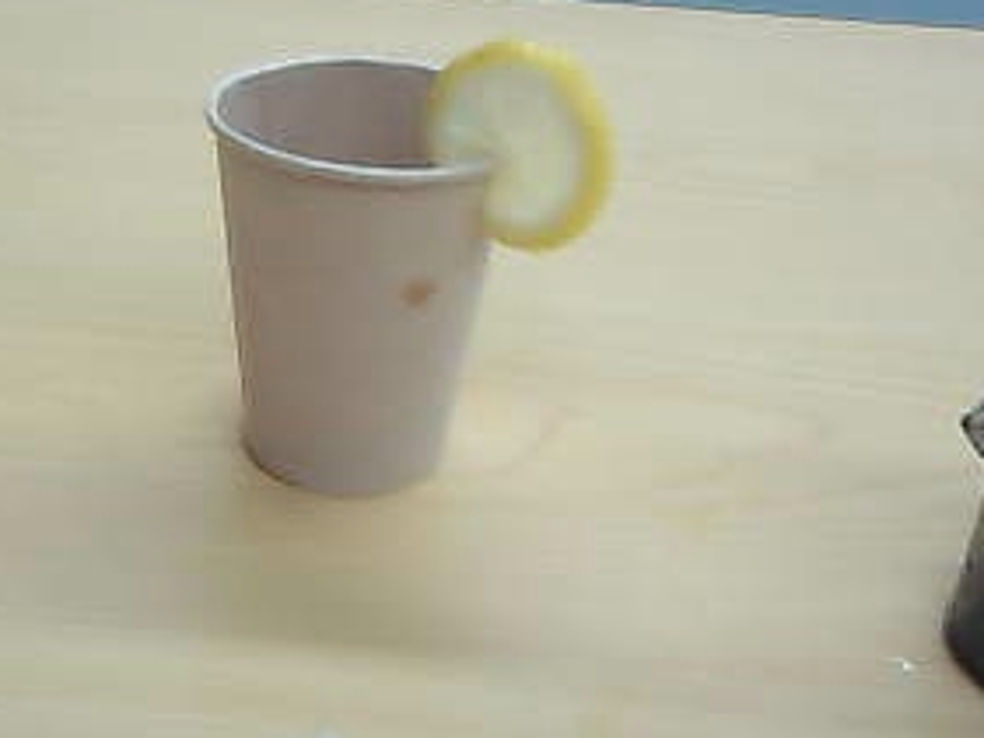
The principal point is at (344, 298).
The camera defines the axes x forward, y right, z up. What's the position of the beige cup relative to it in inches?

(14.0, 0.1, 0.5)

